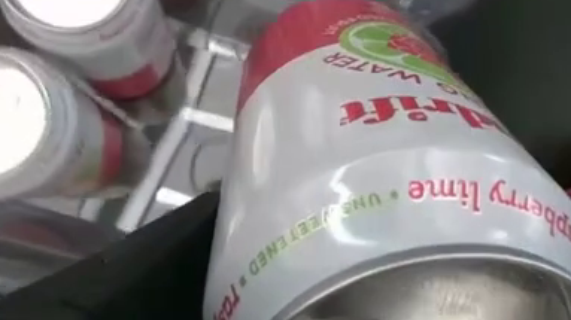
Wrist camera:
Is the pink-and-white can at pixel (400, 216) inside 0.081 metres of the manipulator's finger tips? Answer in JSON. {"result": true}
